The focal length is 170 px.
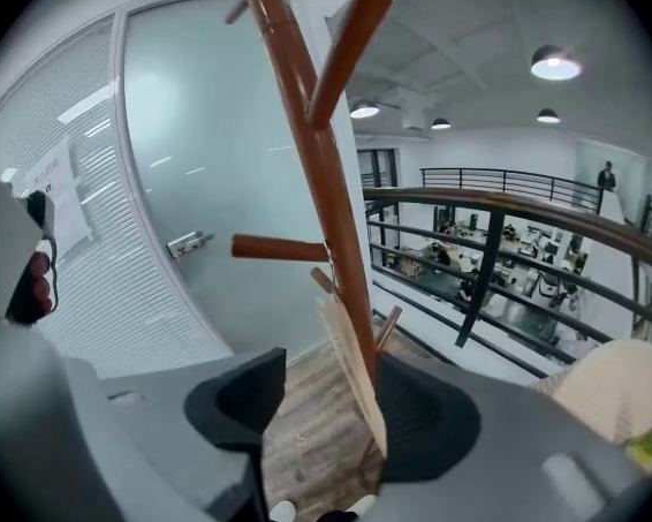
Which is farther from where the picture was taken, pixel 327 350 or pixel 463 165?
pixel 463 165

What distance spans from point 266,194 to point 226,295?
564 mm

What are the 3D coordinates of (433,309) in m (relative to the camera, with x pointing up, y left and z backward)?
(-0.369, -0.827, -1.181)

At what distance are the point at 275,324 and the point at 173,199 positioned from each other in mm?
886

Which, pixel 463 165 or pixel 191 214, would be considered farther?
pixel 463 165

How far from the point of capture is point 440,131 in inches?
185.84

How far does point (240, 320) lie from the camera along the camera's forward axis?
920mm

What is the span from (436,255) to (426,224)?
173.1cm

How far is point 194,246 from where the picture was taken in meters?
0.69

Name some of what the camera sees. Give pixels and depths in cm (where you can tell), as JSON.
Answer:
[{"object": "dark railing", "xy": [492, 246]}, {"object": "door handle", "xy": [189, 242], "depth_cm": 67.2}, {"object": "pale wooden hanger", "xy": [354, 369]}, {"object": "brown wooden coat rack", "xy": [328, 168], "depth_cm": 14.2}]

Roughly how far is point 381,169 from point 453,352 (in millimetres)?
6354

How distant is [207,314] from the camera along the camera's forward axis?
807 mm

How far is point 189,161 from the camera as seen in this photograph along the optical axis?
0.58 metres

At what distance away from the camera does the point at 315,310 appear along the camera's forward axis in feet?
3.92

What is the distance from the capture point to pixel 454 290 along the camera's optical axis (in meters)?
4.76

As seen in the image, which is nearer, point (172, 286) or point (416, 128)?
point (172, 286)

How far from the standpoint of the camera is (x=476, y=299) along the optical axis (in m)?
0.72

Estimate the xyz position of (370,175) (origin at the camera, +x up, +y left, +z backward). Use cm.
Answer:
(299.9, -154.8, -567.1)
